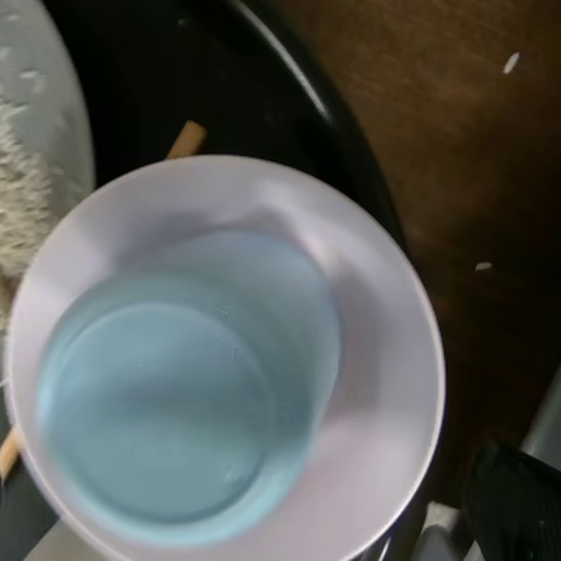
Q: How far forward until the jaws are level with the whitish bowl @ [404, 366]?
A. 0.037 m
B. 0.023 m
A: A. 0.037 m
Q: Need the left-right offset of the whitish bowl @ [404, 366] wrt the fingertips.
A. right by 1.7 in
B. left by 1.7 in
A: A. right by 1.7 in
